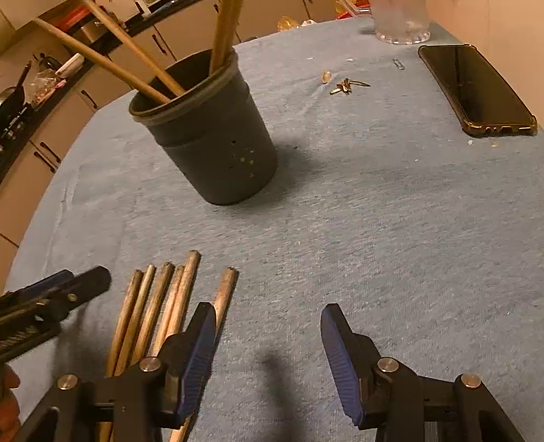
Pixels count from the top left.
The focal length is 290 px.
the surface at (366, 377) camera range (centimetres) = 7.3
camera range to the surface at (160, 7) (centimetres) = 128.2
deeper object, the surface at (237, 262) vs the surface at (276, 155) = surface at (276, 155)
